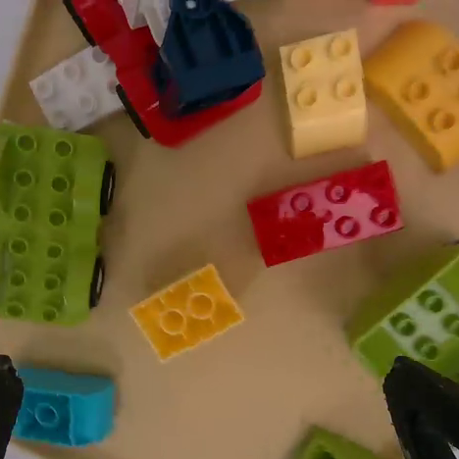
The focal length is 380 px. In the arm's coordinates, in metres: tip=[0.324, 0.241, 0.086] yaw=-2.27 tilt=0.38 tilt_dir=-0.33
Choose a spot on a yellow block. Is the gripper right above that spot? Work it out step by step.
Yellow block: at (182, 316)
Where the gripper would land: (227, 290)
Error right in the image ≈ -0.022 m
Error up in the image ≈ -0.014 m
Image right, in the arm's axes = (cos(yaw), sin(yaw)) = (cos(-2.27), sin(-2.27)) = (-0.644, -0.765)
Image up, in the arm's axes = (-sin(yaw), cos(yaw)) = (0.765, -0.644)
Move = error right * image right + error up * image up = -0.022 * (-0.644, -0.765) + (-0.014) * (0.765, -0.644) = (0.003, 0.026) m
Goal = tip + move = (0.324, 0.241) + (0.003, 0.026) = (0.327, 0.267) m
Length of the move = sqrt(0.003^2 + 0.026^2) = 0.026 m
Lined up (within 0.02 m)? 0.026 >= 0.02, so no
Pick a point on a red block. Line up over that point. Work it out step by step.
Red block: at (345, 208)
Where the gripper would land: (227, 290)
Error right in the image ≈ 0.053 m
Error up in the image ≈ 0.039 m
Image right, in the arm's axes = (cos(yaw), sin(yaw)) = (cos(-2.27), sin(-2.27)) = (-0.644, -0.765)
Image up, in the arm's axes = (-sin(yaw), cos(yaw)) = (0.765, -0.644)
Move = error right * image right + error up * image up = 0.053 * (-0.644, -0.765) + 0.039 * (0.765, -0.644) = (-0.004, -0.066) m
Goal = tip + move = (0.324, 0.241) + (-0.004, -0.066) = (0.320, 0.175) m
Length of the move = sqrt((-0.004)^2 + (-0.066)^2) = 0.066 m
Lined up to begin with (within 0.02 m)? 0.066 >= 0.02, so no
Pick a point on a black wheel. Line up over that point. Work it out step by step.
Black wheel: at (122, 93)
Where the gripper would land: (227, 290)
Error right in the image ≈ -0.047 m
Error up in the image ≈ 0.091 m
Image right, in the arm's axes = (cos(yaw), sin(yaw)) = (cos(-2.27), sin(-2.27)) = (-0.644, -0.765)
Image up, in the arm's axes = (-sin(yaw), cos(yaw)) = (0.765, -0.644)
Move = error right * image right + error up * image up = -0.047 * (-0.644, -0.765) + 0.091 * (0.765, -0.644) = (0.100, -0.023) m
Goal = tip + move = (0.324, 0.241) + (0.100, -0.023) = (0.424, 0.218) m
Length of the move = sqrt(0.100^2 + (-0.023)^2) = 0.103 m
Lined up to begin with (within 0.02 m)? 0.103 >= 0.02, so no
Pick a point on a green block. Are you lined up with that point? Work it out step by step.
Green block: at (40, 180)
Where the gripper would land: (227, 290)
Error right in the image ≈ -0.087 m
Error up in the image ≈ 0.052 m
Image right, in the arm's axes = (cos(yaw), sin(yaw)) = (cos(-2.27), sin(-2.27)) = (-0.644, -0.765)
Image up, in the arm's axes = (-sin(yaw), cos(yaw)) = (0.765, -0.644)
Move = error right * image right + error up * image up = -0.087 * (-0.644, -0.765) + 0.052 * (0.765, -0.644) = (0.096, 0.033) m
Goal = tip + move = (0.324, 0.241) + (0.096, 0.033) = (0.420, 0.274) m
Length of the move = sqrt(0.096^2 + 0.033^2) = 0.102 m
Lined up (within 0.02 m)? 0.102 >= 0.02, so no
